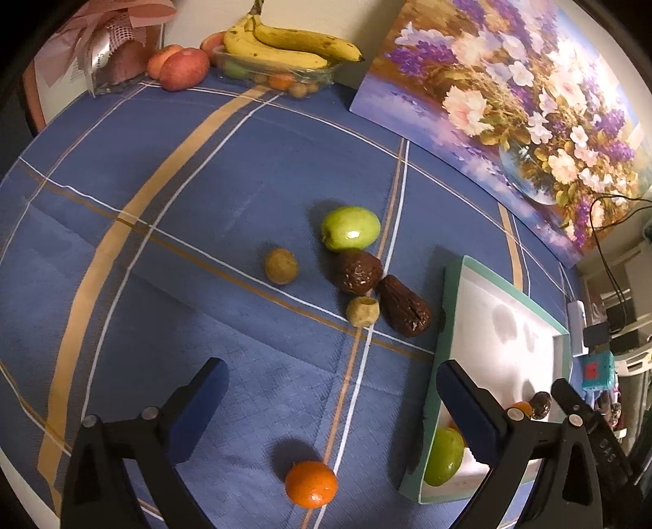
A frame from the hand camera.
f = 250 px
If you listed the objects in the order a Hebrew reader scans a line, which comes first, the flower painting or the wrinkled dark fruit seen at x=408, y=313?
The flower painting.
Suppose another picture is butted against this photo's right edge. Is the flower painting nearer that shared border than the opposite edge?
Yes.
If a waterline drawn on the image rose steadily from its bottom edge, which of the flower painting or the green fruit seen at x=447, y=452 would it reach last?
The flower painting.
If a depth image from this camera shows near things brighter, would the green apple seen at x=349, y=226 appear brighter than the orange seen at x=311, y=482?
No.
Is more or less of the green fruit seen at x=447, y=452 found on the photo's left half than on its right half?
Less.
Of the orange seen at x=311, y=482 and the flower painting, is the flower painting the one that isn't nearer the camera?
Yes.
